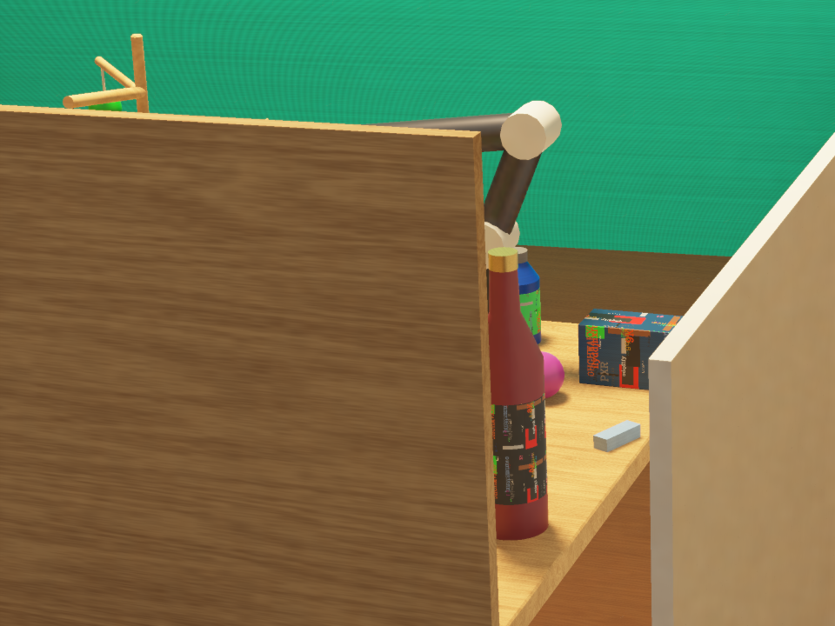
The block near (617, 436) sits eight feet from the camera.
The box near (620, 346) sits nine feet from the camera.
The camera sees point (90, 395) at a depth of seven feet.
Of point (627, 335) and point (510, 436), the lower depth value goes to point (510, 436).
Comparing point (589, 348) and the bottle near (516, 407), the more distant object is point (589, 348).
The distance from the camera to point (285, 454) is seven feet.
